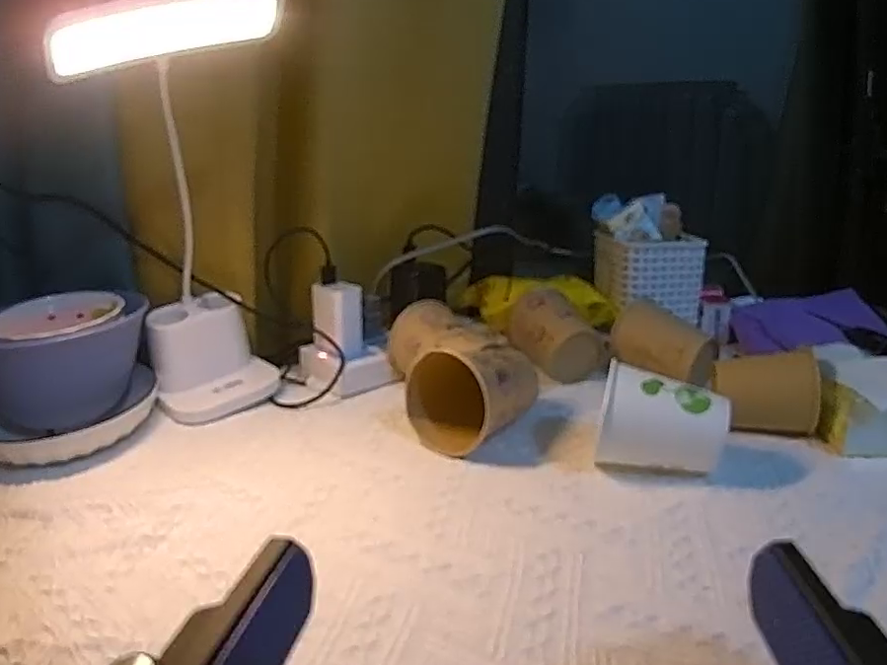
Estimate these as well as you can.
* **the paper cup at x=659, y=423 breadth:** 6 cm.
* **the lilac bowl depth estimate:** 33 cm.
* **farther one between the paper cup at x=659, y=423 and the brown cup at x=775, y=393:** The brown cup.
